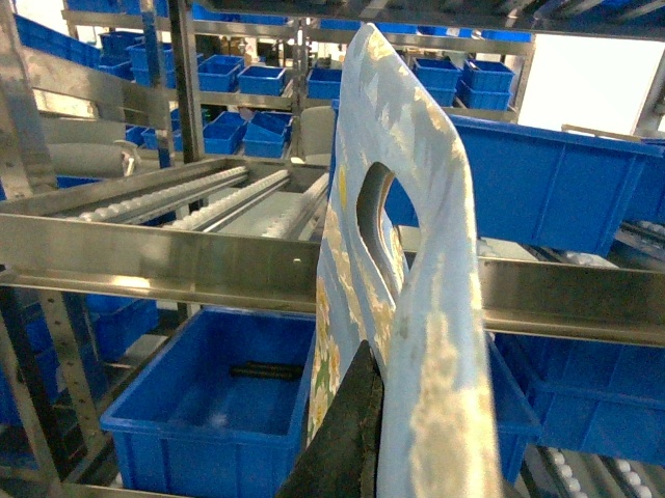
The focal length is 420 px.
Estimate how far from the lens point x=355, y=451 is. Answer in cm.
6.4 cm
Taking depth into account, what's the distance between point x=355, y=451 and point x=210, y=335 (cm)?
117.5 cm
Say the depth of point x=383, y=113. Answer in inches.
3.3 in
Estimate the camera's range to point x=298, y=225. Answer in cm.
76.2 cm
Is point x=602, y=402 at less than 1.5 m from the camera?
yes
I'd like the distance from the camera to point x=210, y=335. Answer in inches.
45.8 in
